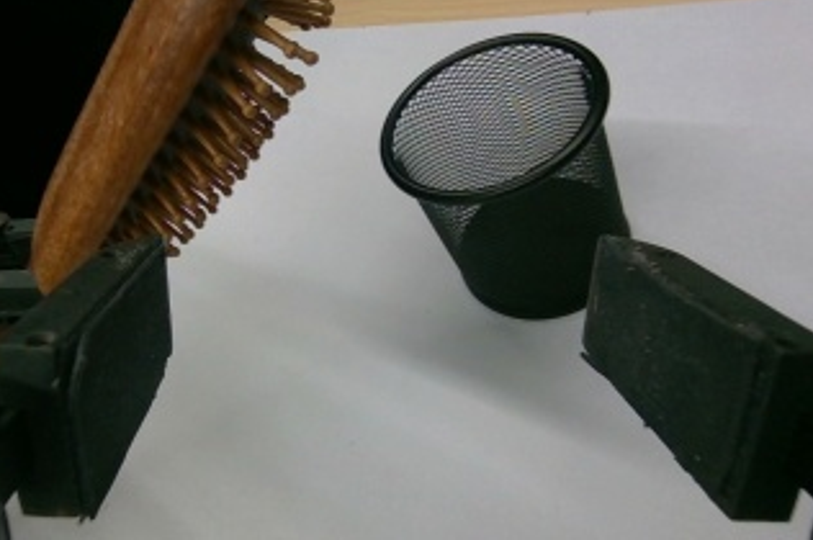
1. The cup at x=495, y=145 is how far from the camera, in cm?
~28.4 cm.
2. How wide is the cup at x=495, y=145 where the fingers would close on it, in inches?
~3.1 in.
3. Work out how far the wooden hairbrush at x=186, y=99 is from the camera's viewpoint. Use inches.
~6.0 in.
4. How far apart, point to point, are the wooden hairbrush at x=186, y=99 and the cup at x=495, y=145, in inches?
~7.1 in.
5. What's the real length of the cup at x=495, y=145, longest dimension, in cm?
~12.8 cm.
